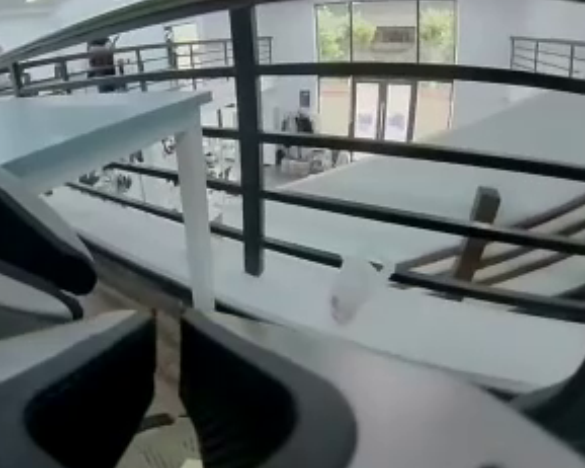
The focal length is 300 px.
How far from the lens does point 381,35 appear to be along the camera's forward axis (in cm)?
663.4

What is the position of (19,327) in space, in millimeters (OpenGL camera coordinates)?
(-102, -45, -88)

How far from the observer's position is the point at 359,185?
7.995ft

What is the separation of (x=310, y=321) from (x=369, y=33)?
777.9 centimetres

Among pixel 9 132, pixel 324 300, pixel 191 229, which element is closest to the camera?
pixel 9 132

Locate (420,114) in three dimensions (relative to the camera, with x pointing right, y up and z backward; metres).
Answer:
(3.488, 2.902, -7.899)

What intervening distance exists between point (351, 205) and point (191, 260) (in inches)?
18.85

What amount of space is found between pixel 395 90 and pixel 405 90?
0.260m

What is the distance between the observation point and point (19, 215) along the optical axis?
11.3 centimetres

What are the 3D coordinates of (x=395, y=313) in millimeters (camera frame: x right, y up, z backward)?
(324, -246, -1014)

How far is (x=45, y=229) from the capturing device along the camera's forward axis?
12.2cm

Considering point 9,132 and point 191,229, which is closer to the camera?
point 9,132

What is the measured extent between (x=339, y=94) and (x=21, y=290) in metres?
8.987

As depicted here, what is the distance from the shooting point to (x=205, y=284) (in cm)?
94.1

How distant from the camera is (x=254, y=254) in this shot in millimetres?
1081

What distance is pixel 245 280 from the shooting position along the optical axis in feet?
3.606

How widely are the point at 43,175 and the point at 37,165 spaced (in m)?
0.020

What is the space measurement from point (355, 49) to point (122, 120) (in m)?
8.036

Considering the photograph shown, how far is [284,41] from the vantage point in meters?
7.039

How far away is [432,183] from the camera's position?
247.7cm

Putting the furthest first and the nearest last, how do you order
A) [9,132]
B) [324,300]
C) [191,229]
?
[324,300] > [191,229] > [9,132]

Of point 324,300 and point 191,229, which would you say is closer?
point 191,229

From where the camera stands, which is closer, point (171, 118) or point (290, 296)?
point (171, 118)
